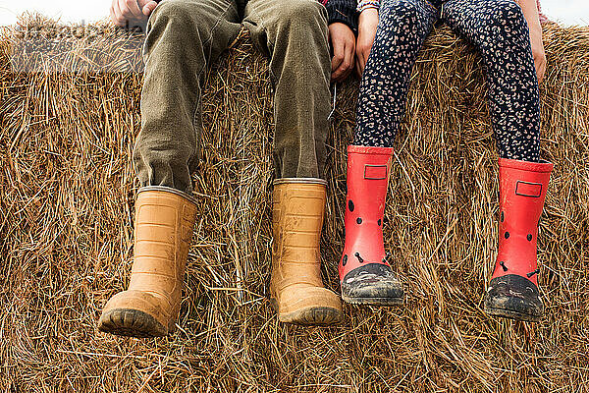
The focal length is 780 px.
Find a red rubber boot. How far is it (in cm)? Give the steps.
Pixel: (518, 241)
Edges: (512, 317), (524, 162)
Apparent size = √((524 − 512)² + (317 − 162)²) = 155 px
Physical size ≈ 26.4 cm
Depth = focal length × physical size / apparent size = 780 × 26.4 / 155 = 132.9 cm
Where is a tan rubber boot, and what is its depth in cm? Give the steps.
Pixel: (153, 266)
Edges: (135, 335), (175, 190)
Apparent size = √((175 − 135)² + (335 − 190)²) = 150 px
Physical size ≈ 23.7 cm
Depth = focal length × physical size / apparent size = 780 × 23.7 / 150 = 123.2 cm
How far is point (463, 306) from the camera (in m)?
1.372
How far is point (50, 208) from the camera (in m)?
1.408
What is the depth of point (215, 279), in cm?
135.0
